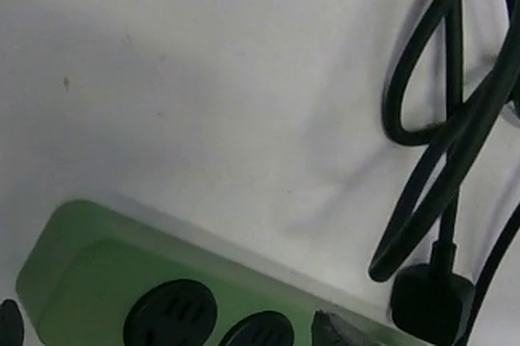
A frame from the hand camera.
How far is the fingertip position from the green plug block? 61 mm
